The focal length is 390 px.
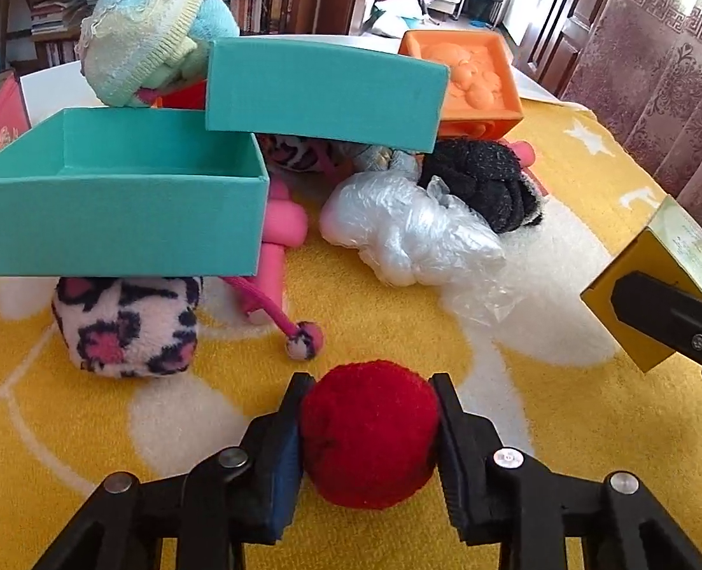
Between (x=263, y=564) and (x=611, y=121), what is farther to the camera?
(x=611, y=121)

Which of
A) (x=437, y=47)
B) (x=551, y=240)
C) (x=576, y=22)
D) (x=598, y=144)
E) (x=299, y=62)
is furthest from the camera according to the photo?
(x=576, y=22)

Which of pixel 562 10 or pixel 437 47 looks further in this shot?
pixel 562 10

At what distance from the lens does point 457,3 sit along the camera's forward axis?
10.453 ft

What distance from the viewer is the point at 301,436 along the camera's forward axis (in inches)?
3.64

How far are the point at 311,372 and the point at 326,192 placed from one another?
0.101 m

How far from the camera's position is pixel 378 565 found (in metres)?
0.096

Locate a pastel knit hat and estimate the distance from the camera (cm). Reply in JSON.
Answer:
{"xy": [146, 39], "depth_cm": 10.4}

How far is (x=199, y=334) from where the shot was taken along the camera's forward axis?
139mm

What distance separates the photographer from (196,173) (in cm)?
15.4

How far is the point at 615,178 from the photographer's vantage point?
0.284 meters

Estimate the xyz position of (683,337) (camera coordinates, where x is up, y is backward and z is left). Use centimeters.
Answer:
(-1.7, -9.0, -10.5)

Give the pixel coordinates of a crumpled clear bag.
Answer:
(410, 230)

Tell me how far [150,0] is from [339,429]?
155mm

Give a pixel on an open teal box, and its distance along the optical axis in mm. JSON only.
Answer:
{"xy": [117, 201], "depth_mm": 77}

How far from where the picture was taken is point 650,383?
150 millimetres

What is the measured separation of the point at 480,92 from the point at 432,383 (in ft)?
0.462

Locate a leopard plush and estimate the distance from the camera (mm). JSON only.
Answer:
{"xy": [127, 325], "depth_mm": 99}

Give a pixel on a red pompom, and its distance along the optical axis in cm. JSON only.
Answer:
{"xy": [370, 434], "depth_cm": 8.8}

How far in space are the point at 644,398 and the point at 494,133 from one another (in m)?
0.155

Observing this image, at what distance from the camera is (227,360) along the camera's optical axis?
0.135 metres

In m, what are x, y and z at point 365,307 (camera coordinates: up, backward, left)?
(-0.009, -0.159, -0.006)
